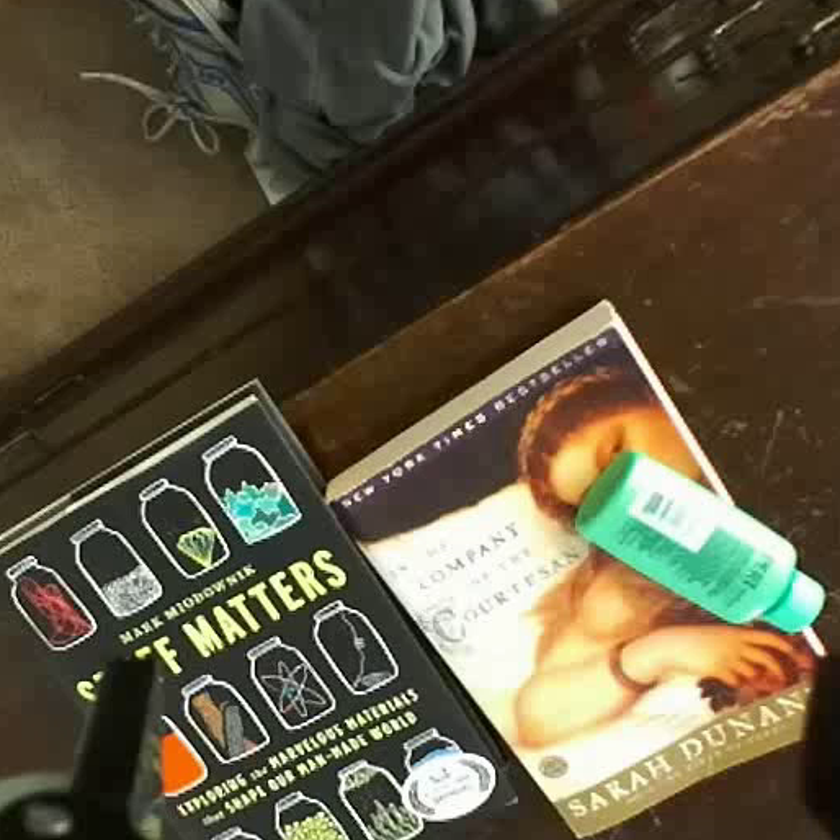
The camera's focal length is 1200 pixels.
### In the image, to move the shoe to the green bottle, is the direction down or up?
down

### From the camera's view, compared with the green bottle, is the shoe right or left?
left

### If the robot picked up the shoe and carried it to the book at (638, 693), would that object end up farther from the camera or closer to it than where it started?
closer

### Does the book have to shift right or left so it's in the horizontal middle of the photo?
left

### In this wrist-camera image, is the green bottle closer to the camera than the shoe or farther from it?
closer

### Judging by the image, which way, down or up, should the book go to reach the green bottle?
up

### Is the green bottle broader than 20 millimeters?
yes

